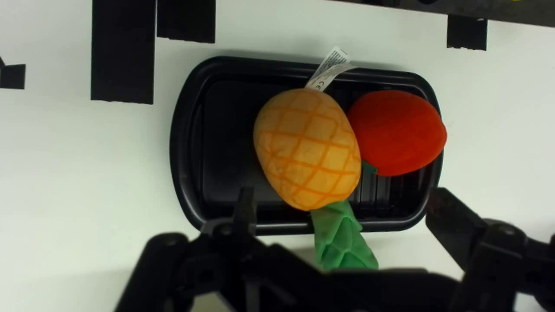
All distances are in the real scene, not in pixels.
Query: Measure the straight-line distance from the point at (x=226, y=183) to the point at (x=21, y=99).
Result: 7.2 inches
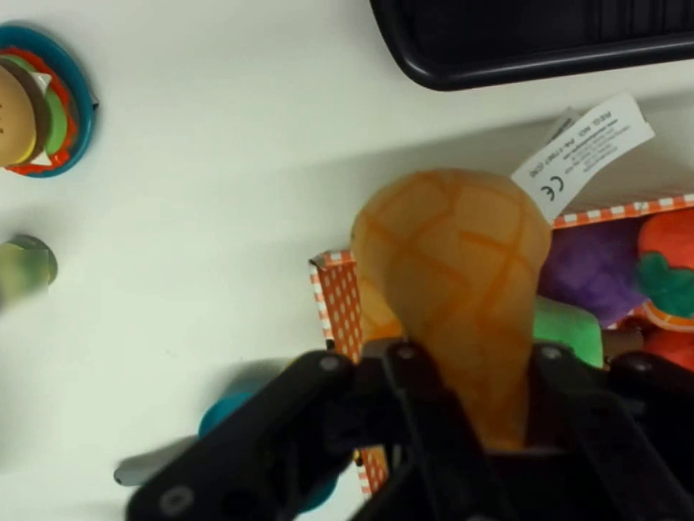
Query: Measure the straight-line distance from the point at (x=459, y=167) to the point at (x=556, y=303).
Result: 4.7 inches
